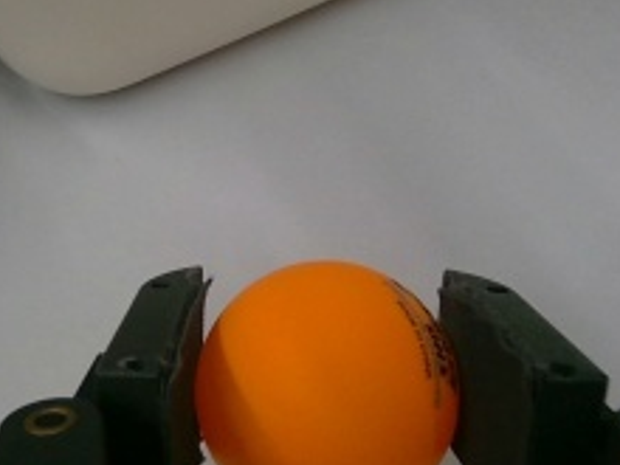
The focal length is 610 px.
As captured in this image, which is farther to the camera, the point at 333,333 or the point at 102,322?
the point at 102,322

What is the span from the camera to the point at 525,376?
66 mm

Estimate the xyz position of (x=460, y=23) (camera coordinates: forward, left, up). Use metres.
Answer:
(0.209, -0.049, 0.068)

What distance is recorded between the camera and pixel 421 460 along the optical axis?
70 mm

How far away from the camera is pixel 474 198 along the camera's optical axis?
0.567 ft

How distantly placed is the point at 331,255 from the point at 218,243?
0.102 feet

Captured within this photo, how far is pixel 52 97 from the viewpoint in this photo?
0.201m

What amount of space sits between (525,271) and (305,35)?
0.107m

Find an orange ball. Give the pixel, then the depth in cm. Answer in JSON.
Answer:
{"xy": [322, 390], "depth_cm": 6.7}

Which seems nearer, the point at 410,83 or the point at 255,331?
the point at 255,331

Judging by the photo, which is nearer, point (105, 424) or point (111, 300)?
point (105, 424)

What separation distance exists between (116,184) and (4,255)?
38mm

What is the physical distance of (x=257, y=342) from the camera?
71 mm

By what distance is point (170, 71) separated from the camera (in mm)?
204

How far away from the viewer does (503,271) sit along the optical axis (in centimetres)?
16.1

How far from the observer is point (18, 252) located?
0.170 metres

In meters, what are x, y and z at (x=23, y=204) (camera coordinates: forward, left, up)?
(0.178, 0.086, 0.009)
